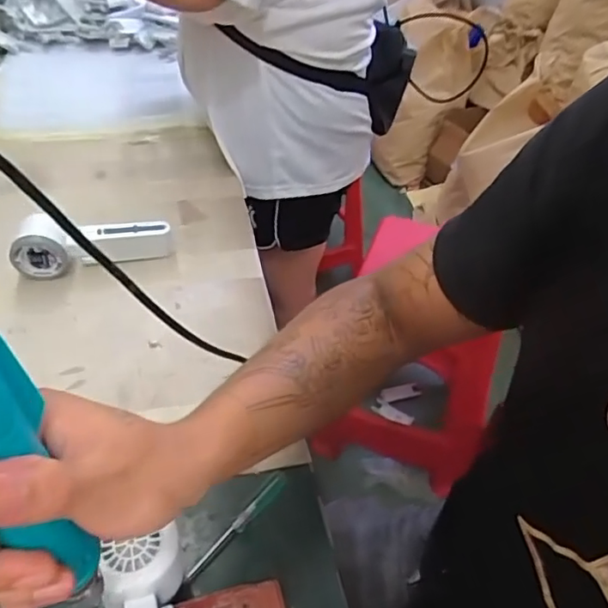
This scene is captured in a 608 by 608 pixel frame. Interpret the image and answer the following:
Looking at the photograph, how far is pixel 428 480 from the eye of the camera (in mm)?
1275

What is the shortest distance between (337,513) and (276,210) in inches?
17.60

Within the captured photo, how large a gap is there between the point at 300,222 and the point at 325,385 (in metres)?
0.531

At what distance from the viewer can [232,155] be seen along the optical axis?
79.3 cm

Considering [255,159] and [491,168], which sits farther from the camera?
[491,168]

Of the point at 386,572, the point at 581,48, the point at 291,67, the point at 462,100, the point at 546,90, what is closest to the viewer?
the point at 386,572

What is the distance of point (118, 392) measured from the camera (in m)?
0.522

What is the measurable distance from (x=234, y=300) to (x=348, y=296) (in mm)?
213

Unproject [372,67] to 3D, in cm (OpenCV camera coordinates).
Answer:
(10.0, -34.5, 81.7)

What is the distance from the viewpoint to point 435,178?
2247mm

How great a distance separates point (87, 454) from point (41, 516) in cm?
4.0

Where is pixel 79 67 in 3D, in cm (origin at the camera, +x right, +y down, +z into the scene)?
(-43.9, -46.3, 109.6)

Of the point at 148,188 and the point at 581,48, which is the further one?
the point at 581,48

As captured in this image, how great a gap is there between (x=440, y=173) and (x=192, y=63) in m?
1.587

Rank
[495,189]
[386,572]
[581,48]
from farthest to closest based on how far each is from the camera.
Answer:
[581,48]
[386,572]
[495,189]

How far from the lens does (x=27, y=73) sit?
1.055m

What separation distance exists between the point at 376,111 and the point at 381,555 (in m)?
0.631

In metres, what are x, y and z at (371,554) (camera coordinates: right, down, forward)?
(0.067, 0.250, 0.560)

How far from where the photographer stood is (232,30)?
2.381 ft

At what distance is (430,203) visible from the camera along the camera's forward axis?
2.044 meters

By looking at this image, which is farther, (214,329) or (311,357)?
(214,329)

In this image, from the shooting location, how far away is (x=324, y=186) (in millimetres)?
863

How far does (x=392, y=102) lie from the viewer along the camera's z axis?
90.3 cm
